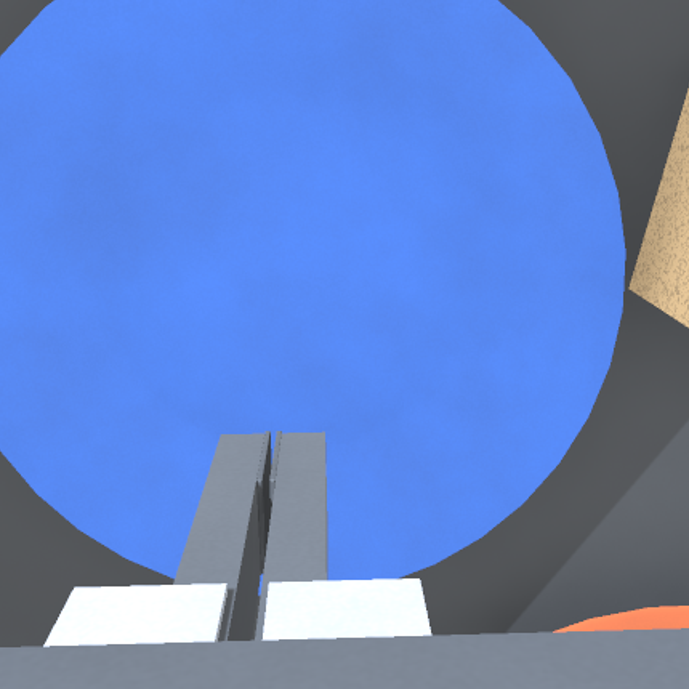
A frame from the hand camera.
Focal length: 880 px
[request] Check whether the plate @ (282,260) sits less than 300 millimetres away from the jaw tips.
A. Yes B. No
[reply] A
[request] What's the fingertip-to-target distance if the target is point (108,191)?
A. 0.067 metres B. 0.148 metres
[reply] B
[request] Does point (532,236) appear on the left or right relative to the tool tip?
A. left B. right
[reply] B
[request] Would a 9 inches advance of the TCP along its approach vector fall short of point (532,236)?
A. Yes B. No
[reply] B
